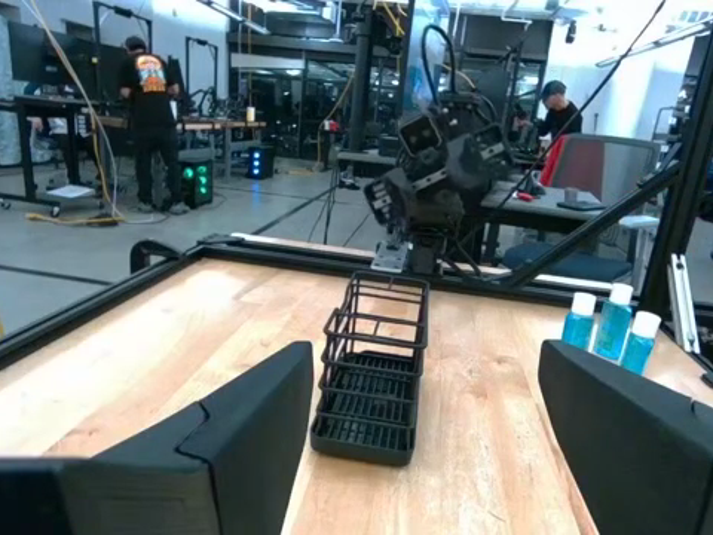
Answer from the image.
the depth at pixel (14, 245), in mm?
3225 mm.
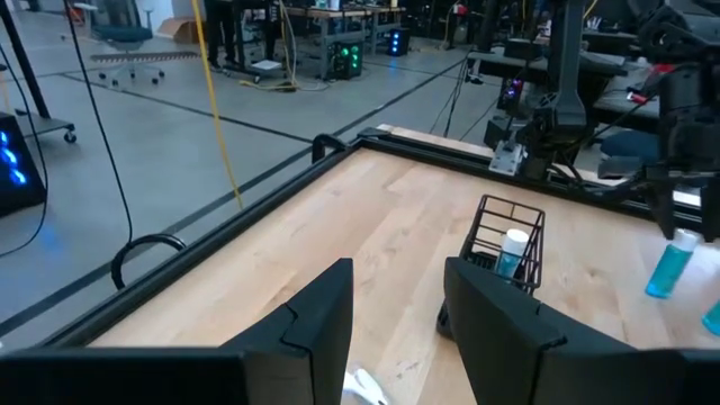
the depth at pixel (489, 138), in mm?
3059 mm.
